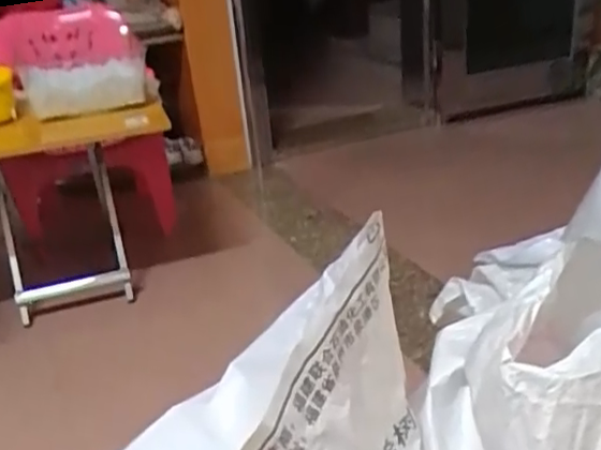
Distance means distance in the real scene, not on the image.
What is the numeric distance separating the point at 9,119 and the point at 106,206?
0.359 m

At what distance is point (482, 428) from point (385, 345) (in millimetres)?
119

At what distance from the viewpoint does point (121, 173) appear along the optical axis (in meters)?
1.958

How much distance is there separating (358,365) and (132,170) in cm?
145.4

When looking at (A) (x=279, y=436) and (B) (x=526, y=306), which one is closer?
(A) (x=279, y=436)

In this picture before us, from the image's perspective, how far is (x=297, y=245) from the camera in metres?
2.135

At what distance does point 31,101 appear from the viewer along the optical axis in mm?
1549

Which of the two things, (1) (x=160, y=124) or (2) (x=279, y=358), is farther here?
(1) (x=160, y=124)

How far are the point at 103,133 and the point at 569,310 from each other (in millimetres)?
1089

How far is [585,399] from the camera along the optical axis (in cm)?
56.3

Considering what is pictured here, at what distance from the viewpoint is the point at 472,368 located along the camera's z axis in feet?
2.242

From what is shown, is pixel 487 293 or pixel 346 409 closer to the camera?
pixel 346 409

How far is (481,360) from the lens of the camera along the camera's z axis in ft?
2.180

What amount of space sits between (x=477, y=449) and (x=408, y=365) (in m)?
0.695

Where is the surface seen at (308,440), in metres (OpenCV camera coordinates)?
(0.007, 0.180, 0.552)

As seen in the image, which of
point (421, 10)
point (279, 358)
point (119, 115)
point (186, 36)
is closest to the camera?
point (279, 358)

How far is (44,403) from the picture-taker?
1.540 meters

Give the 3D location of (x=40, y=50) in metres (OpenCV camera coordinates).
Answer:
(-0.837, -0.561, 2.141)

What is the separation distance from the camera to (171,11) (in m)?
2.252

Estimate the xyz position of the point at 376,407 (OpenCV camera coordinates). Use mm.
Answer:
(73, 178, 644)

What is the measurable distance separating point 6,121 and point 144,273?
2.338ft

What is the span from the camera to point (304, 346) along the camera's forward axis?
566 mm

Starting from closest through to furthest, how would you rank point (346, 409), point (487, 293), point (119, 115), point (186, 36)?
point (346, 409) < point (487, 293) < point (119, 115) < point (186, 36)
